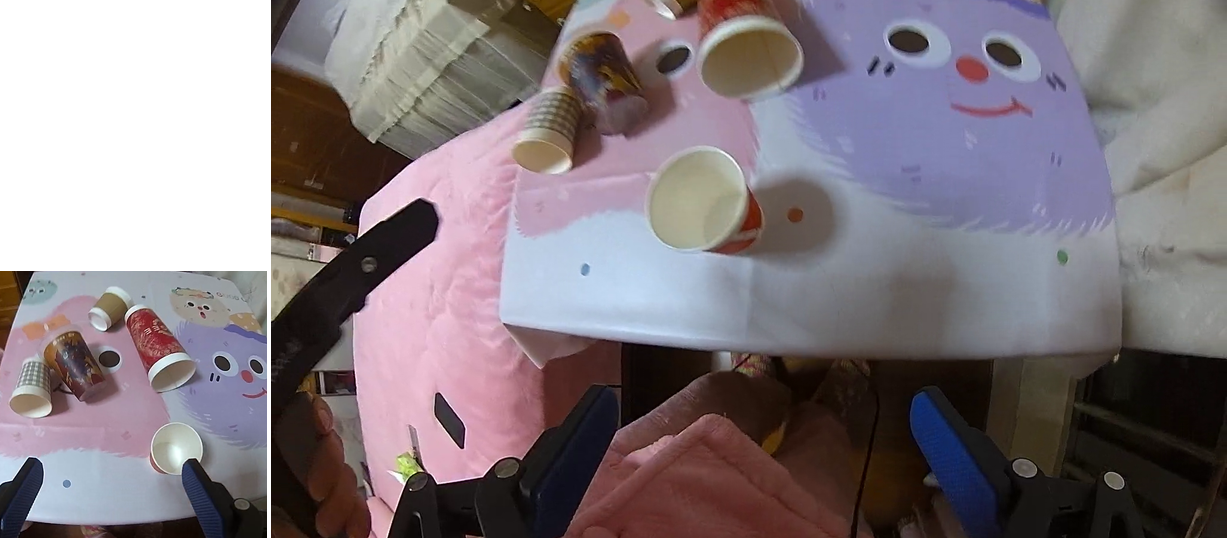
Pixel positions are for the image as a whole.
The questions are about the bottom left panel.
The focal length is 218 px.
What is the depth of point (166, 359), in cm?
34.0
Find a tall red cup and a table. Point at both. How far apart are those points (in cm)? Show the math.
Tall red cup: at (158, 348), depth: about 35.7 cm
Table: at (105, 493), depth: about 32.7 cm
Gap in the image plane: about 25.5 cm
Depth gap = 35.7 - 32.7 = 3.0 cm
Total distance = sqrt(gap in the image plane^2 + depth gap^2) = sqrt(25.5^2 + 3.0^2) = 25.7 cm
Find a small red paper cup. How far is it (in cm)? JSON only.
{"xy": [176, 447], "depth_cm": 35.8}
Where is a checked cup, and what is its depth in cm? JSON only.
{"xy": [32, 388], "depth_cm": 32.6}
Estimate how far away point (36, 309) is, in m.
0.50
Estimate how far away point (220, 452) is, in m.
0.36
